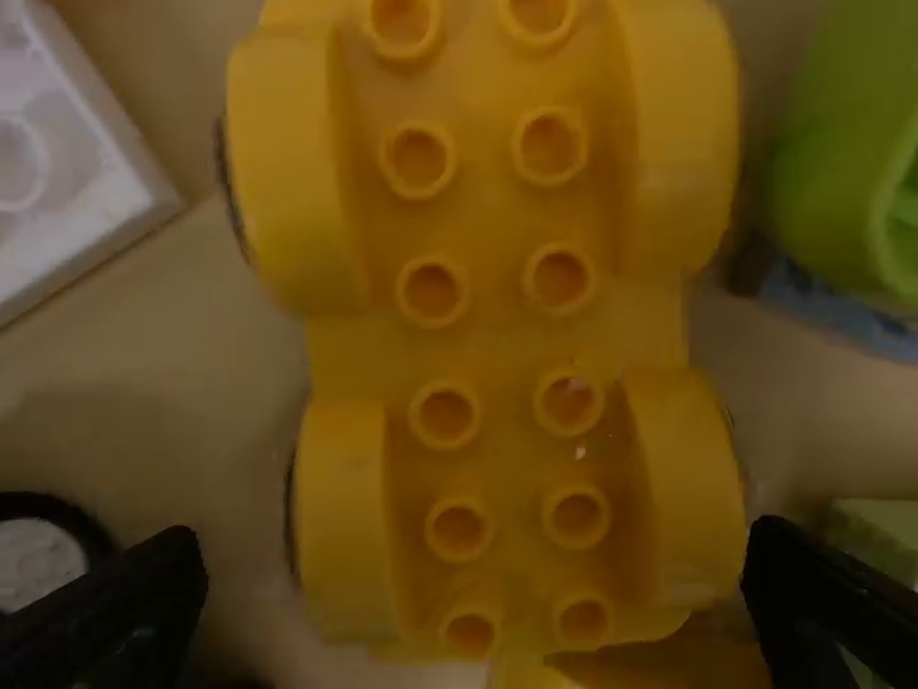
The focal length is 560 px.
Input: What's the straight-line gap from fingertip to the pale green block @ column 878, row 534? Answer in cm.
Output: approx. 6.5 centimetres
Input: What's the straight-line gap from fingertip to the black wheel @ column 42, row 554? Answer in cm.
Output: approx. 7.0 centimetres
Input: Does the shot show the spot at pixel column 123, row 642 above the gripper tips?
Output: no
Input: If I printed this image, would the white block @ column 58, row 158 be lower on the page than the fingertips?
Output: no
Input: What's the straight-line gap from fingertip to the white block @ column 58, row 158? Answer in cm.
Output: approx. 8.7 centimetres
